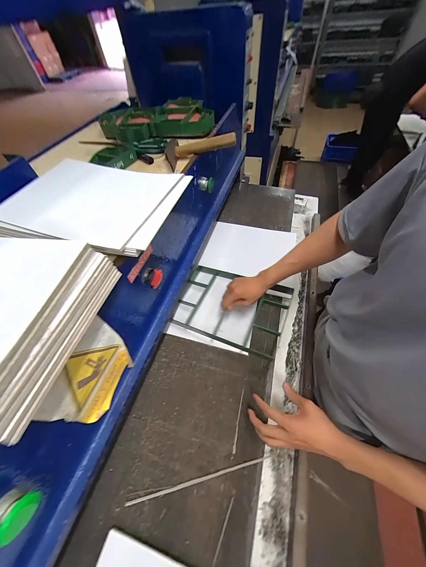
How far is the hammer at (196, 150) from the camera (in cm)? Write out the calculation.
Edges: (167, 161), (234, 131)
Real size across the line of sight ≈ 17.3 cm
Apparent size = √((234 − 167)² + (161 − 131)²) = 73 px
Focal length ≈ 210 px
Depth = focal length × real size / apparent size = 210 × 17.3 / 73 = 49.8 cm
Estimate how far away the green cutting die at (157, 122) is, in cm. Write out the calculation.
Edges: (99, 124), (214, 116)
Real size across the line of sight ≈ 32.5 cm
Apparent size = √((214 − 99)² + (124 − 116)²) = 115 px
Depth = focal length × real size / apparent size = 210 × 32.5 / 115 = 59.3 cm
